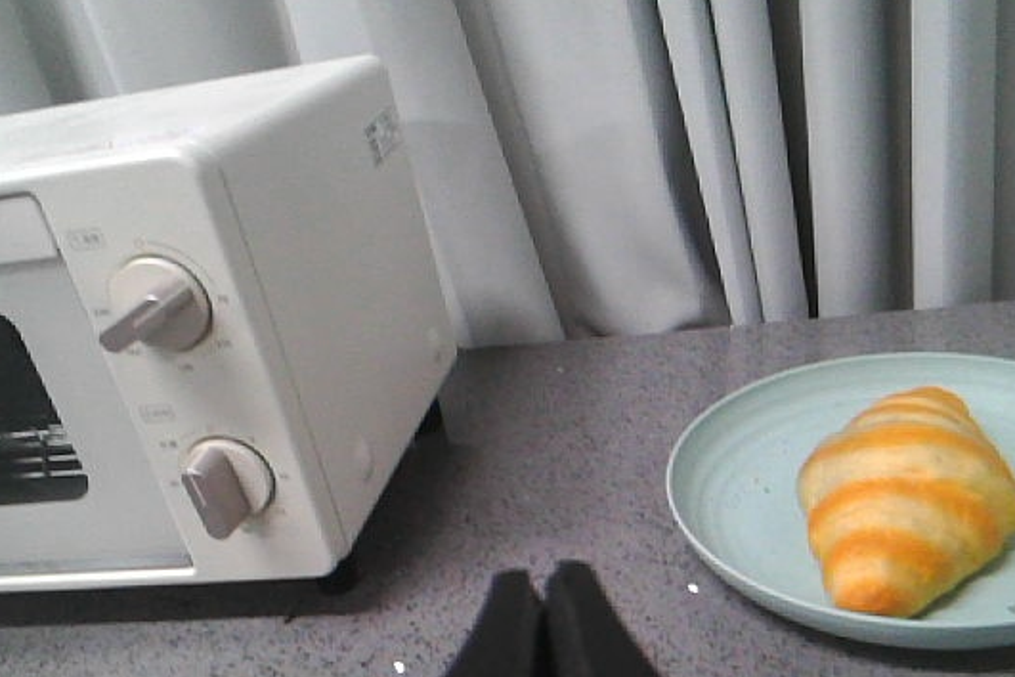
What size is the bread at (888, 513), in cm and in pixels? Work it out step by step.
Physical size ~ 7.9 cm
Edges: (821, 561), (990, 442)
Apparent size = sqrt((990 - 821)**2 + (561 - 442)**2) = 207 px
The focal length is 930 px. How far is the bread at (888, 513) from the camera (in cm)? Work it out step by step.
Depth = focal length * physical size / apparent size = 930 * 7.9 / 207 = 35.5 cm
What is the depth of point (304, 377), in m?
0.38
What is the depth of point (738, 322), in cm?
62.3
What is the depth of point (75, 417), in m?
0.38
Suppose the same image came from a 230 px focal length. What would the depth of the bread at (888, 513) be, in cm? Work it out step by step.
Depth = focal length * physical size / apparent size = 230 * 7.9 / 207 = 8.8 cm
